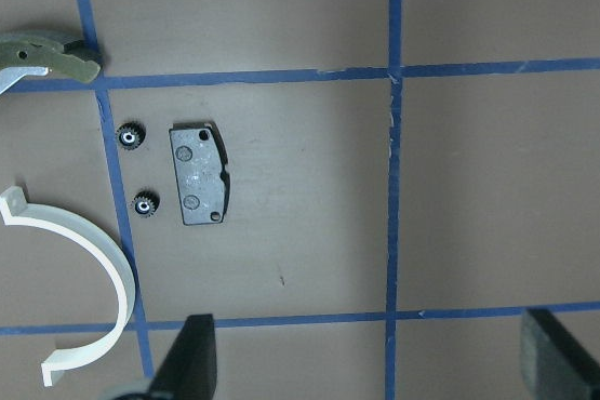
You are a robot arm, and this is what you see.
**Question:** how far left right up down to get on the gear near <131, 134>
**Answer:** 6.8 in left, 1.4 in up

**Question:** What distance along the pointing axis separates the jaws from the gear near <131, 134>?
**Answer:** about 10.1 in

